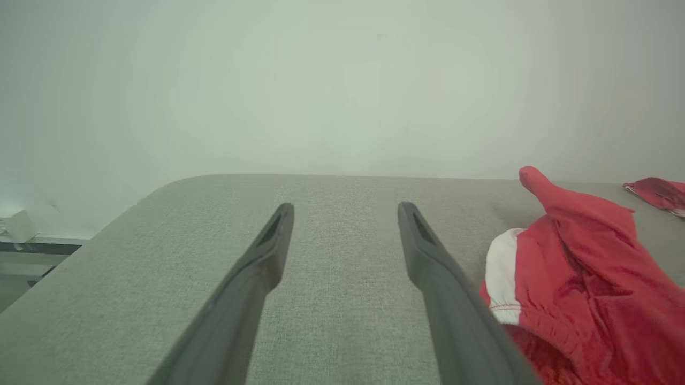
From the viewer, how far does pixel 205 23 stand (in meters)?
0.510

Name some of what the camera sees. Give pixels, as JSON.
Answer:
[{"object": "small white box", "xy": [18, 225]}]

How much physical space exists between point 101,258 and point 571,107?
928mm

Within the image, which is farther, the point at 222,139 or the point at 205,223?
the point at 222,139

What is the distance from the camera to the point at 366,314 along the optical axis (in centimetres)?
22.4

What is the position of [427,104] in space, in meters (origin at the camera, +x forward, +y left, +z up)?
(0.590, -0.191, 0.228)

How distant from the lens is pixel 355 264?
269 millimetres

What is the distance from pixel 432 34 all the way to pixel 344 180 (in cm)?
36.7

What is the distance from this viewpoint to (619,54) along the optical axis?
544 millimetres

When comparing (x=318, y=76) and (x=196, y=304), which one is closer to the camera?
(x=196, y=304)

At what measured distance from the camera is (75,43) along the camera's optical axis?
1.682 feet

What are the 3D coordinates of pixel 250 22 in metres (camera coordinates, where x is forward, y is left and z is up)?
(0.512, 0.188, 0.368)

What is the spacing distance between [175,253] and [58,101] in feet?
2.061

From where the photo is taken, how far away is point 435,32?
0.526m

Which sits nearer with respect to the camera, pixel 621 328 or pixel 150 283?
pixel 621 328

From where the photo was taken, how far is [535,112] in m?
0.602

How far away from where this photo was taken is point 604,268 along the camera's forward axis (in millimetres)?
216

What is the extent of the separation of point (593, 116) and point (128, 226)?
97.2cm
